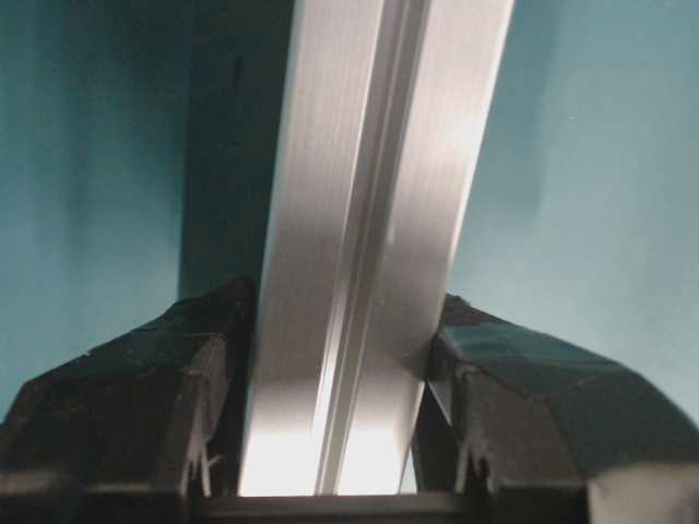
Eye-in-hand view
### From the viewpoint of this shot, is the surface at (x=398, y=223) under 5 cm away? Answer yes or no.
No

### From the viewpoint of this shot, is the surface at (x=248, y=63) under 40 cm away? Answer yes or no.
Yes

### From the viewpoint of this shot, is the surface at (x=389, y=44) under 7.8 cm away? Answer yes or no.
No

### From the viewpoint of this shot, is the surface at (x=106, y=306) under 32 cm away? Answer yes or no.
Yes

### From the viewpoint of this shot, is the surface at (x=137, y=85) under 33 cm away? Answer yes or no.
Yes

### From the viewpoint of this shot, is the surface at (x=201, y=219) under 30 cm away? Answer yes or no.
Yes

